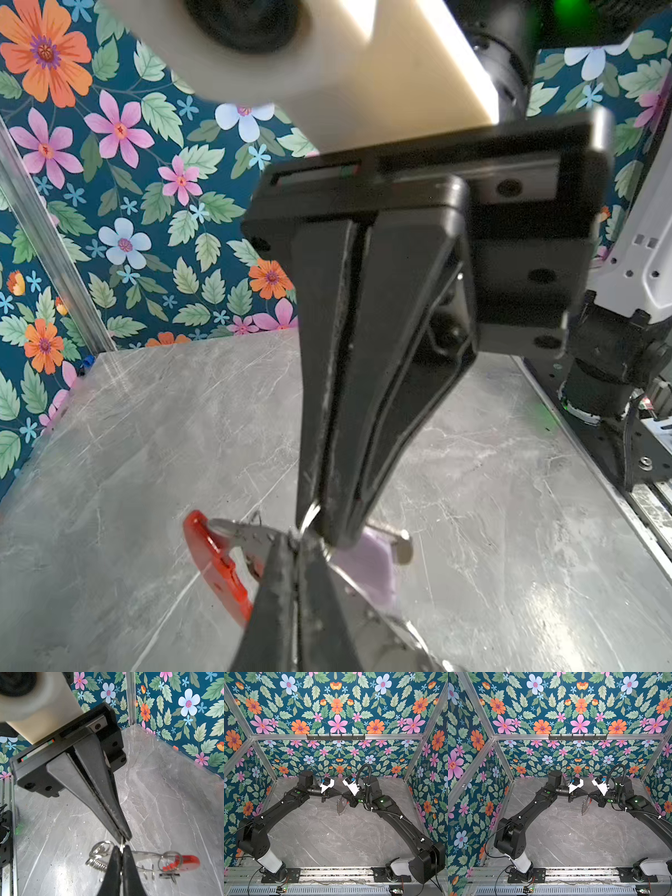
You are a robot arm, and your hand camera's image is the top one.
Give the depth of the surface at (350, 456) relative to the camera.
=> Somewhere near 92 millimetres.
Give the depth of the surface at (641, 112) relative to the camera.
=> Somewhere near 624 millimetres.
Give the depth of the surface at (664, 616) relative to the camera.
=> Somewhere near 341 millimetres.
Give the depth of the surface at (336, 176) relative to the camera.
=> Somewhere near 114 millimetres.
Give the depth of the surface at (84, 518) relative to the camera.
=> Somewhere near 423 millimetres.
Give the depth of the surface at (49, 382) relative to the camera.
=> Somewhere near 581 millimetres.
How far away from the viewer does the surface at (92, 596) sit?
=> Around 358 millimetres.
